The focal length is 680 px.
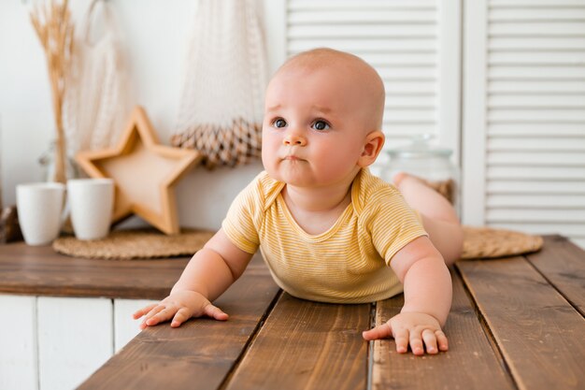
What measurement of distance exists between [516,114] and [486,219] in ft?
0.95

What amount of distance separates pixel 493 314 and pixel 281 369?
15.9 inches

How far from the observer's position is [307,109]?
0.95 metres

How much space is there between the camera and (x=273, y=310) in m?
1.07

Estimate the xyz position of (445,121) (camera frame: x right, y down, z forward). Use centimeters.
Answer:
(41, -20, 180)

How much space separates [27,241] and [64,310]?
1.51 feet

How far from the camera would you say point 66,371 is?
1.33 meters

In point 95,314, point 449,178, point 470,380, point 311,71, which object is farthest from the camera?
point 449,178

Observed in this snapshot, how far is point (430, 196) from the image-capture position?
1398 millimetres

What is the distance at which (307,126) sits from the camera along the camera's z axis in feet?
3.16

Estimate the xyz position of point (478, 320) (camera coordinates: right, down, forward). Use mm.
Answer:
(280, 188, 1017)

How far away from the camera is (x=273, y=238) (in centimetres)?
108

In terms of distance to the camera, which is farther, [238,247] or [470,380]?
[238,247]

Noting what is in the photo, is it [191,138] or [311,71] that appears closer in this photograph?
[311,71]

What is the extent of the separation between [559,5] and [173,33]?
1.03 metres

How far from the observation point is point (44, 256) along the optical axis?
1562 millimetres

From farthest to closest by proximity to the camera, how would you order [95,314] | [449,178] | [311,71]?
[449,178], [95,314], [311,71]

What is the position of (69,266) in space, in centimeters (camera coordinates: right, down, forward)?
(-48, 15, 146)

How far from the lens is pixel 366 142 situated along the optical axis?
3.29 ft

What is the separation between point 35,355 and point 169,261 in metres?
0.33

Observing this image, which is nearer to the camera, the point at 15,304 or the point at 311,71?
the point at 311,71

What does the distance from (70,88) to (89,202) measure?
369mm

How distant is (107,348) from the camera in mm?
1318
